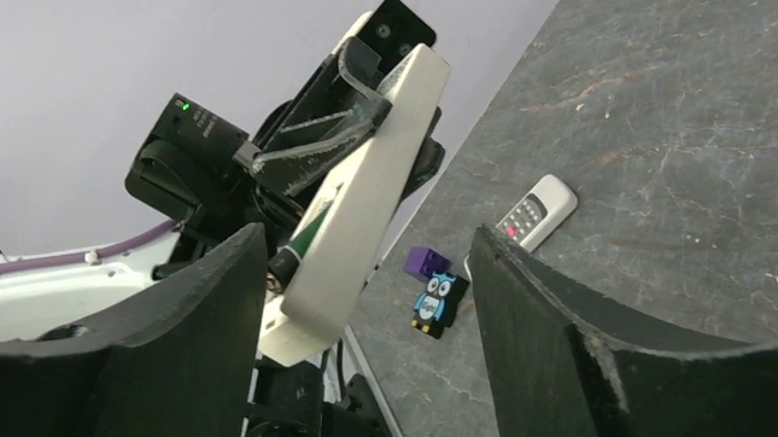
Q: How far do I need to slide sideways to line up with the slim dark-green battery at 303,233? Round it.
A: 2 cm to the left to line up with the slim dark-green battery at 303,233.
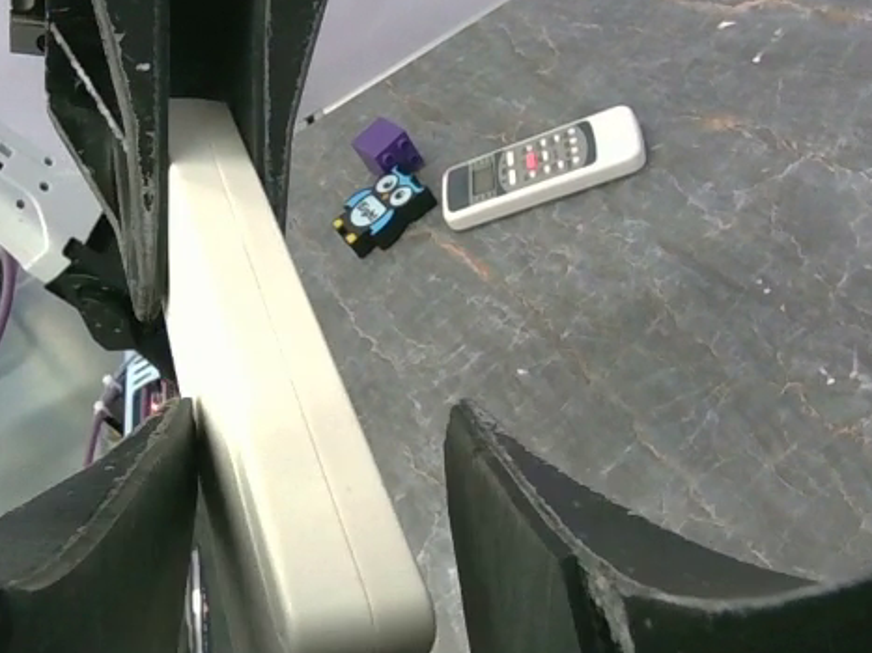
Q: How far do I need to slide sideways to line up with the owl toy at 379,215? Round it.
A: 4 cm to the right to line up with the owl toy at 379,215.
